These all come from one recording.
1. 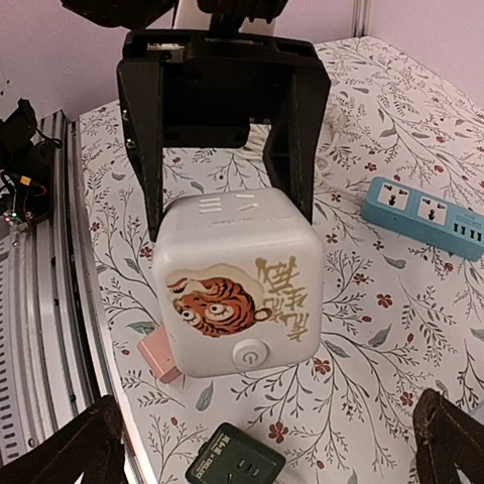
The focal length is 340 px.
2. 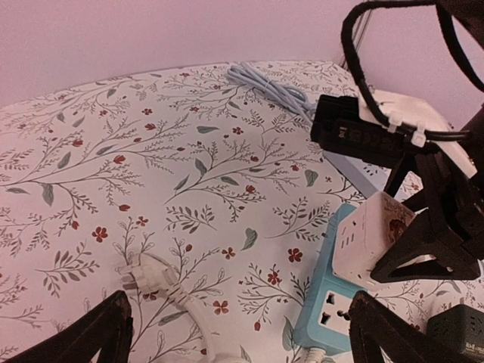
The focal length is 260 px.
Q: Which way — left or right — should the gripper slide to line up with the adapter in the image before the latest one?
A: right
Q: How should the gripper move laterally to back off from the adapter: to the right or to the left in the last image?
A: left
